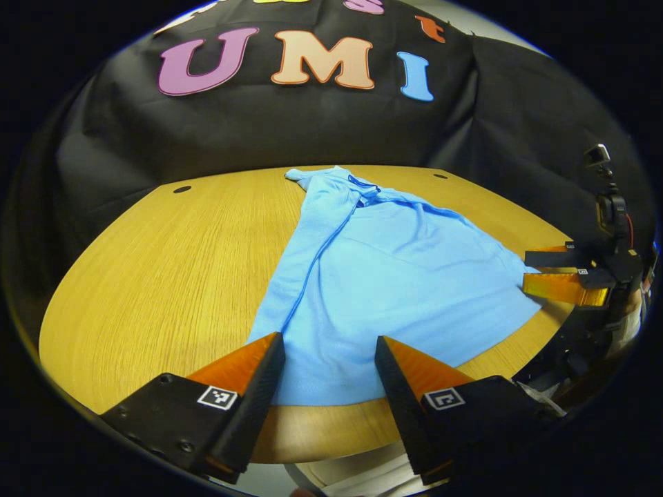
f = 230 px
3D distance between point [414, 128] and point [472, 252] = 66.0 centimeters.
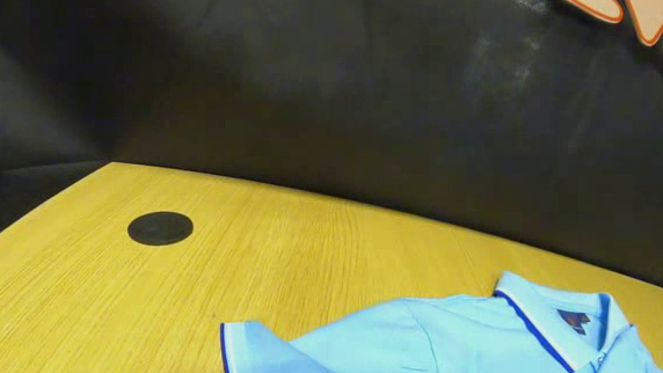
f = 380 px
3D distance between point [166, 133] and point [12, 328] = 26.9 centimeters.
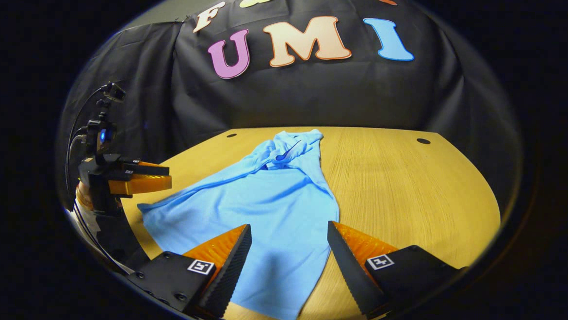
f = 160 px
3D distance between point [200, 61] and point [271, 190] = 96.2 centimeters.
